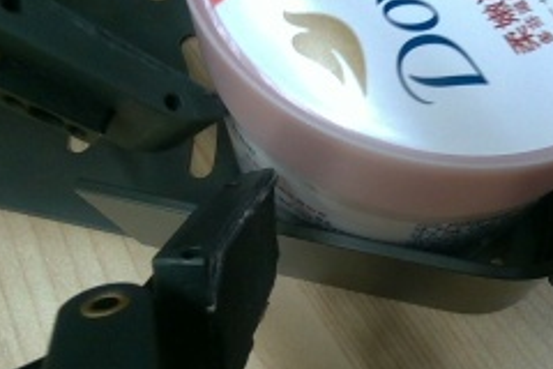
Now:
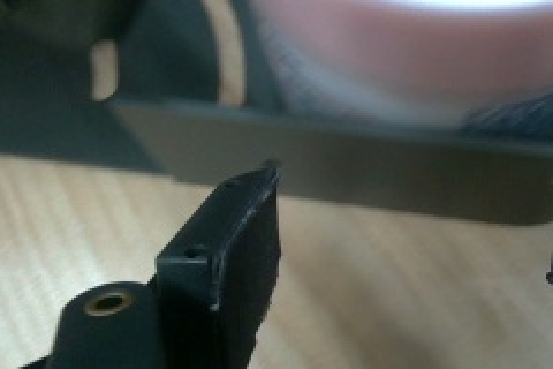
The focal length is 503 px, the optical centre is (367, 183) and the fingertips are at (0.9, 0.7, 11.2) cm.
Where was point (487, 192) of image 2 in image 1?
[437, 290]
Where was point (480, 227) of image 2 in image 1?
[432, 309]
